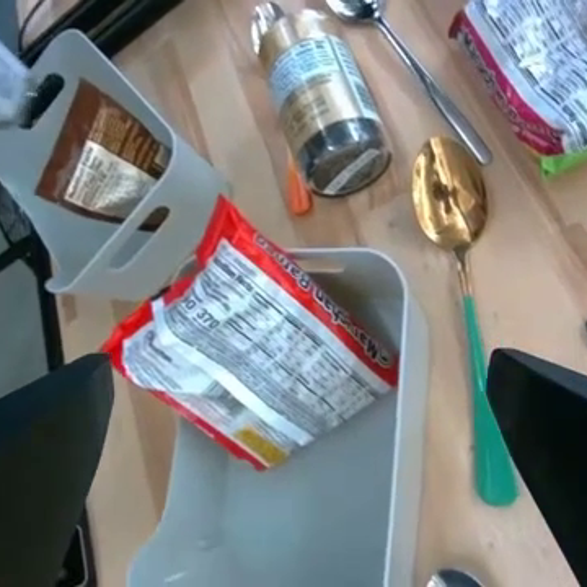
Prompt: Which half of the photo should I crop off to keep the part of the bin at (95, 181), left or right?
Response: right

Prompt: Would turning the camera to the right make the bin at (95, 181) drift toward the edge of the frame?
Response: yes

